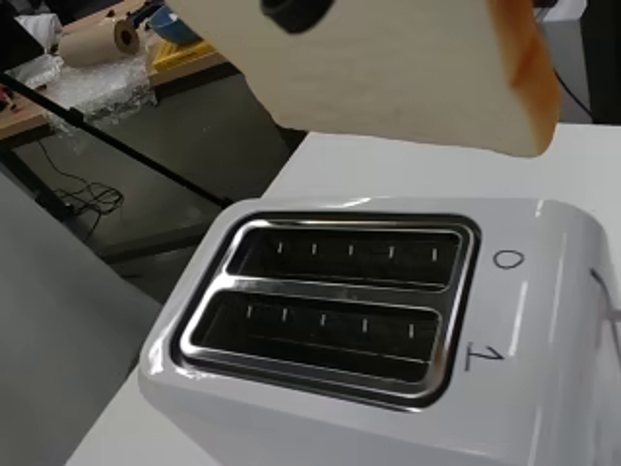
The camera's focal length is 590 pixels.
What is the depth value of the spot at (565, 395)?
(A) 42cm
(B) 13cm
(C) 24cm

(C) 24cm

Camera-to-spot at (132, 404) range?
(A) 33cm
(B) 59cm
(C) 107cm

(B) 59cm

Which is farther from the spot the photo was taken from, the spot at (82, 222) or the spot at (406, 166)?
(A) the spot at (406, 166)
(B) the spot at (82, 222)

(B) the spot at (82, 222)

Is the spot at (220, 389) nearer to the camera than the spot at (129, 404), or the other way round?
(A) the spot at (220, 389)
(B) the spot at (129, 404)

(A) the spot at (220, 389)

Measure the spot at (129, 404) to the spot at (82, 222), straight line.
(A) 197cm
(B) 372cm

(A) 197cm

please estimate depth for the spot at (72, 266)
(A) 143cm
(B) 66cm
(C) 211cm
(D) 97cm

(A) 143cm

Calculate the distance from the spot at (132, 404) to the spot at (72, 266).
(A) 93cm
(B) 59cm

(A) 93cm

